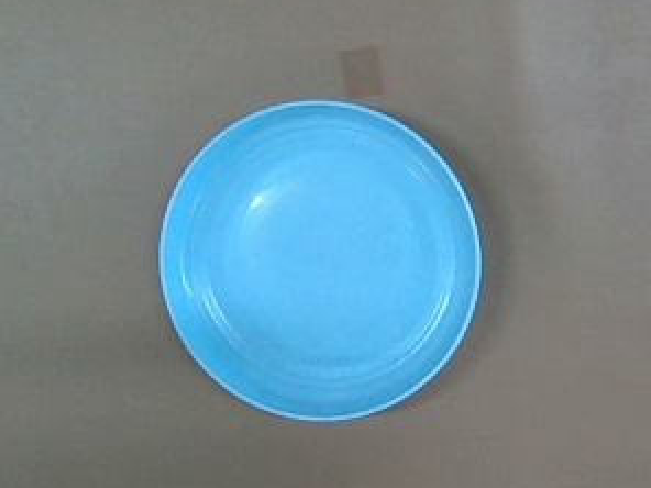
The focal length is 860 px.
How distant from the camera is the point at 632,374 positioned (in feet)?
1.71

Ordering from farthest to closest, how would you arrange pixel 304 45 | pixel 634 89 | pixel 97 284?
pixel 97 284 > pixel 304 45 > pixel 634 89

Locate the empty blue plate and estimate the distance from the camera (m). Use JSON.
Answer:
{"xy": [324, 260], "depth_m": 0.552}

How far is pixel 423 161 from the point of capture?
52.2 cm

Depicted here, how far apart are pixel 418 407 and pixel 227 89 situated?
238 mm

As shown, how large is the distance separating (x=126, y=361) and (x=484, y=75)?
0.30 m

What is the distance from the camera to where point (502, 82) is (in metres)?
0.53

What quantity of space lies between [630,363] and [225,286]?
0.867 feet

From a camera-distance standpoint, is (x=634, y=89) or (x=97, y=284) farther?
(x=97, y=284)

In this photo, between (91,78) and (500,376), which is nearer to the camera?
(500,376)

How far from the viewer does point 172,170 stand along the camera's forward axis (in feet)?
1.88

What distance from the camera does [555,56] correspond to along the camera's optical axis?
1.699 feet

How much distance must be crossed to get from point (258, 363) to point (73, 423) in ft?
0.44

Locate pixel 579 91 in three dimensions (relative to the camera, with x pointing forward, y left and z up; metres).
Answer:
(0.516, -0.158, 0.096)

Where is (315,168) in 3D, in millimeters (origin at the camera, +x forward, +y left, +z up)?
(548, 4, 48)

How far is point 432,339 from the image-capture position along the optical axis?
0.54m

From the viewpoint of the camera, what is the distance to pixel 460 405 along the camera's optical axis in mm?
546

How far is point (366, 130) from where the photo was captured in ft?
1.75
